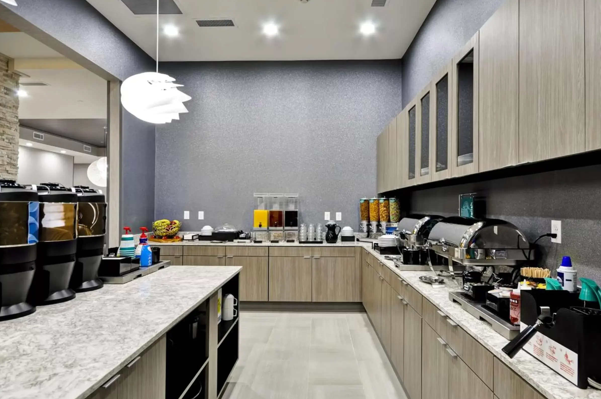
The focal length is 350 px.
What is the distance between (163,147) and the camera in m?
5.09

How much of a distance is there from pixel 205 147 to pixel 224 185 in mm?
598

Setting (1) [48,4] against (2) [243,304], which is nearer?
(1) [48,4]

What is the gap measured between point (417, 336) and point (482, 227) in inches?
30.3

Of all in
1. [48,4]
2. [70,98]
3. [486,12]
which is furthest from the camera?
[70,98]

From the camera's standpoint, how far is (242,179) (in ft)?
16.5

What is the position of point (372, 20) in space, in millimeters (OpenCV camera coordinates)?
(797, -1976, 3896)

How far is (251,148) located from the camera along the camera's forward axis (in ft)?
16.5

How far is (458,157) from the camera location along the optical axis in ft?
7.07

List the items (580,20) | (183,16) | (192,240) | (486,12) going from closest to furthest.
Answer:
(580,20)
(486,12)
(183,16)
(192,240)

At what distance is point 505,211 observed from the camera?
7.09ft

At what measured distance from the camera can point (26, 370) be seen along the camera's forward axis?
973 millimetres

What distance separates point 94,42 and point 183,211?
2.27 meters

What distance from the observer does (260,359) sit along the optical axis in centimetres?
303

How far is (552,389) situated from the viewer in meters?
0.87

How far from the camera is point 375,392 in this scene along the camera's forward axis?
2.48m

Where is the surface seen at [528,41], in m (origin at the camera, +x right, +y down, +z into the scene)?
(0.93, -0.65, 1.42)

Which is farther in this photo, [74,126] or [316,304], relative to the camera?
[74,126]

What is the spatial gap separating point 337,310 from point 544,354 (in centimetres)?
352

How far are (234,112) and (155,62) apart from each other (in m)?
1.30

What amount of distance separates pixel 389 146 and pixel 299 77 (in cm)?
183

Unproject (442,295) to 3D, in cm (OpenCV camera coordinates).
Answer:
(76, 51, 185)

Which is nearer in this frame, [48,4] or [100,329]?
[100,329]
